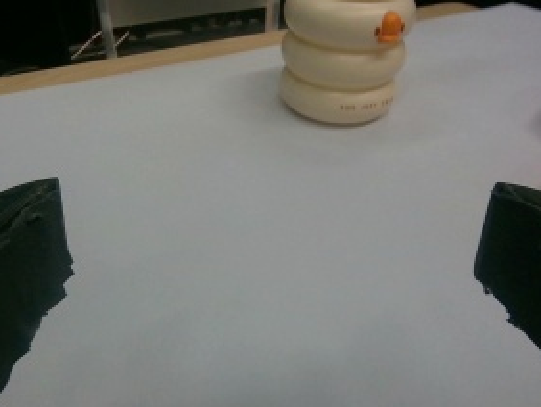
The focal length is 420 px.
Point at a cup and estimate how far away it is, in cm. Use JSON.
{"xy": [350, 14], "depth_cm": 29.8}
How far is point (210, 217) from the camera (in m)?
0.267
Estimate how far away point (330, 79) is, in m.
0.326
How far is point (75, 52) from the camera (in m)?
1.809
